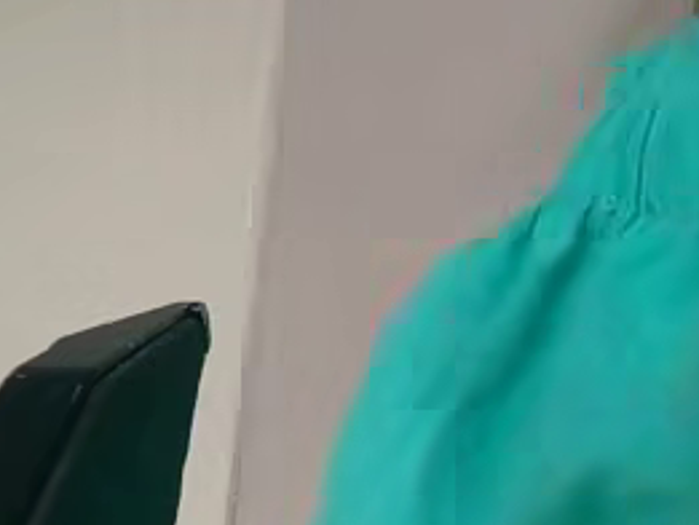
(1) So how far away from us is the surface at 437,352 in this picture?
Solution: 325 millimetres
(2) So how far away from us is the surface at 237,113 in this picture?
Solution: 524 millimetres
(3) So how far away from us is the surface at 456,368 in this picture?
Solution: 316 millimetres
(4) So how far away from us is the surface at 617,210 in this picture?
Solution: 316 millimetres
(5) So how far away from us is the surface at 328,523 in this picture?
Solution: 325 millimetres
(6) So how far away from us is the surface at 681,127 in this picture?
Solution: 315 millimetres
